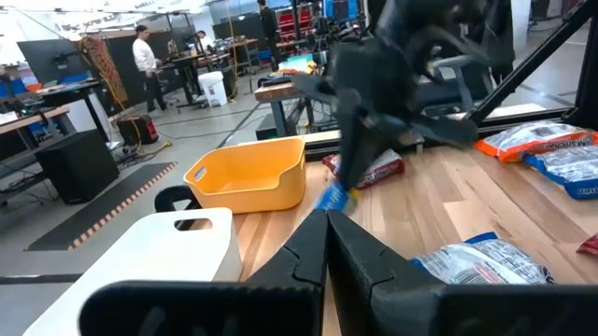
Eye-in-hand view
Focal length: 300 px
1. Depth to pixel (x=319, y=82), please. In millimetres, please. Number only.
309
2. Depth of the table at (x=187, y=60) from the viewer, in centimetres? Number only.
528.6
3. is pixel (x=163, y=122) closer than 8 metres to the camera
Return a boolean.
true
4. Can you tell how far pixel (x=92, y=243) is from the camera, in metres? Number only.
2.191
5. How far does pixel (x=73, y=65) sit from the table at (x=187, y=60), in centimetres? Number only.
201.7
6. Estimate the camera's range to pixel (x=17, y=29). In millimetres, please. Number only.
3777
